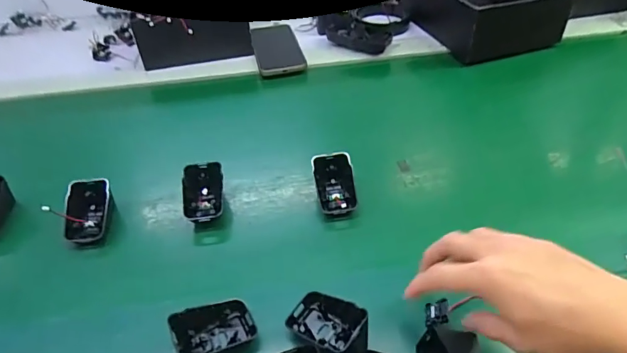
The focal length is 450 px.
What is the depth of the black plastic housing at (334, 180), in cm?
50.3
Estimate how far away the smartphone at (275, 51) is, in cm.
74.0
